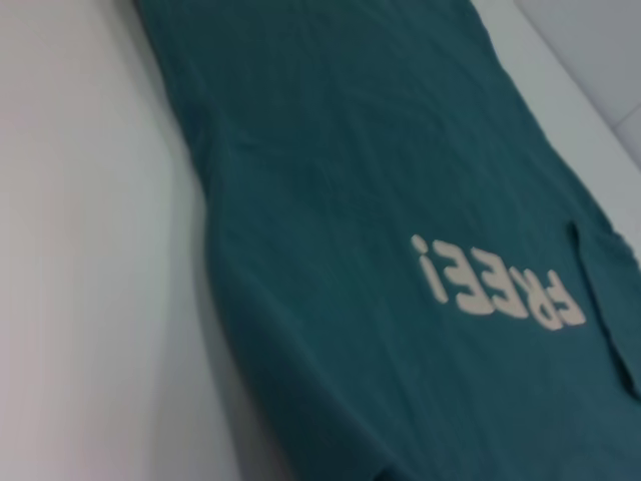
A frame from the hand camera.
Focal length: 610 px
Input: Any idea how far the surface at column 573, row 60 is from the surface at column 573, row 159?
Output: The distance is about 41.1 centimeters.
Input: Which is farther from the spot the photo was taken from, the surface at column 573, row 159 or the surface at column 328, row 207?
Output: The surface at column 573, row 159 is farther.
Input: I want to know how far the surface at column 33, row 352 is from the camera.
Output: 19.8 centimeters, roughly.
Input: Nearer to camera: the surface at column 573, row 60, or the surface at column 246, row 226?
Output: The surface at column 246, row 226 sits closer.
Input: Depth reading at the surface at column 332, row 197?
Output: Its depth is about 35.2 centimeters.
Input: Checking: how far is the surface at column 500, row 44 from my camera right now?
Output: About 87.5 centimeters from the camera.
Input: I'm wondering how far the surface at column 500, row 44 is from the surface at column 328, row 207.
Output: I'd say 64.7 centimeters.
